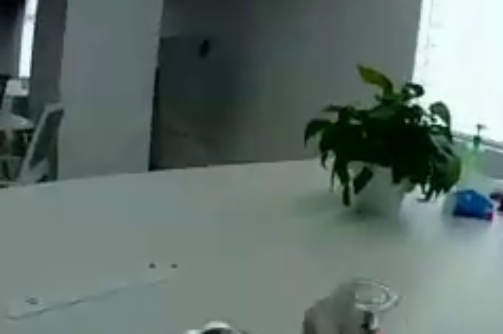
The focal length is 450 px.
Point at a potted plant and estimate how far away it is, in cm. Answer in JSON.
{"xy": [389, 149], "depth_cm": 99.7}
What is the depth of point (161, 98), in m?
4.09
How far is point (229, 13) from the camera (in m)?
3.40
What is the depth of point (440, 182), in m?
1.08
